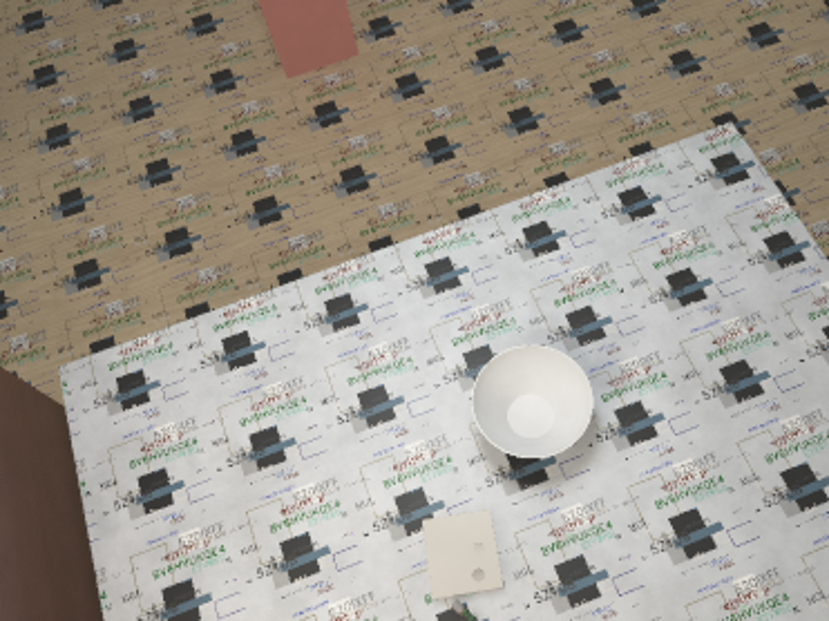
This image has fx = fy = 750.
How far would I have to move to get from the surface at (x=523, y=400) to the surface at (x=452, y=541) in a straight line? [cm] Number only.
21.3
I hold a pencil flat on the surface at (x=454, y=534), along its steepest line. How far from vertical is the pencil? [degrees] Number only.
90
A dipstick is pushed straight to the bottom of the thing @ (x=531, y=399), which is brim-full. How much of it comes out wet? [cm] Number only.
6.2
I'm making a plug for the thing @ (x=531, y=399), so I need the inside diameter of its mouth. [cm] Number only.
15.0
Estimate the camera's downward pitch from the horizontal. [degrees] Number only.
62
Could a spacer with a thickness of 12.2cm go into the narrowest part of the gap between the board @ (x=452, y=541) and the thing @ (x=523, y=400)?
no
